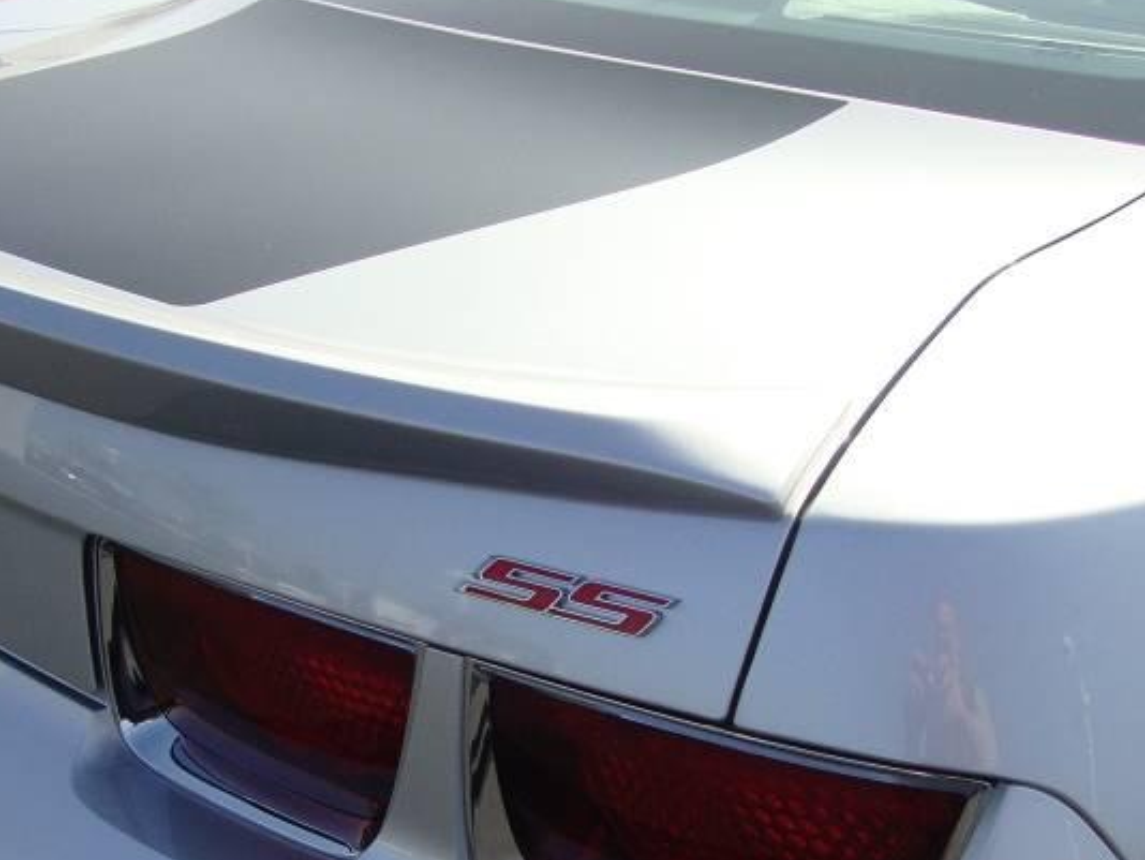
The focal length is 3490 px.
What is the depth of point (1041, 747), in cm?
192.8
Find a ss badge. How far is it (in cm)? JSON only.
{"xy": [567, 597], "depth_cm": 200.1}
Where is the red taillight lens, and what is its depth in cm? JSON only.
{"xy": [715, 850], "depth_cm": 203.1}
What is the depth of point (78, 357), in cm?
222.6
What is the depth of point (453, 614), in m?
2.047
